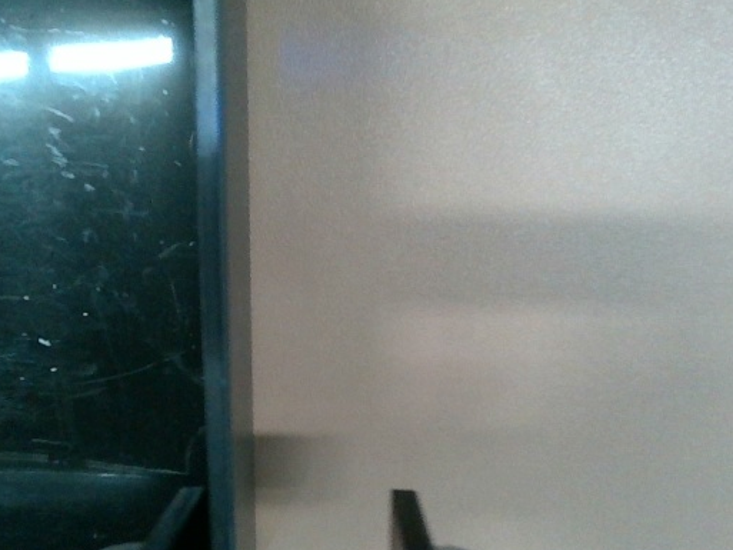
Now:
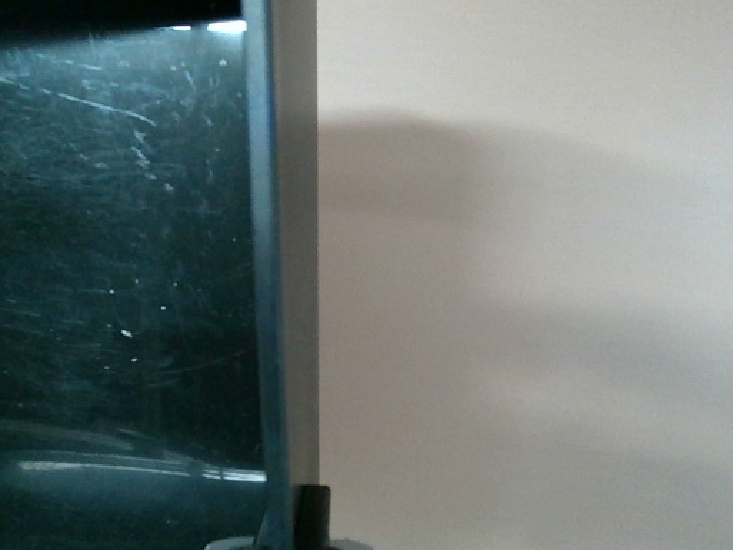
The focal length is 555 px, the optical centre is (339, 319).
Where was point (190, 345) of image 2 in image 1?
moved
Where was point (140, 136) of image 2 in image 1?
moved
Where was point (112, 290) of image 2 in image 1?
moved
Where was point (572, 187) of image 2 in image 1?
out of view
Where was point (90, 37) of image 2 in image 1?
moved
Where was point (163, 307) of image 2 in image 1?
moved
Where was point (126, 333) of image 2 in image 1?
moved
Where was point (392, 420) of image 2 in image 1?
out of view
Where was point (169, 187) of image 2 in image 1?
moved
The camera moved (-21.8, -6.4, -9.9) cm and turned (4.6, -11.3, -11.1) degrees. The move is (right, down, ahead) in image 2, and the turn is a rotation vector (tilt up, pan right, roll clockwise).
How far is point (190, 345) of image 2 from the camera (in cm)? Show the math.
In image 1: it moved, so can't triangulate
Depth by eye: about 19.2 cm
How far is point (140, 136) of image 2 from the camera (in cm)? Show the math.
In image 1: it moved, so can't triangulate
Depth by eye: about 17.4 cm
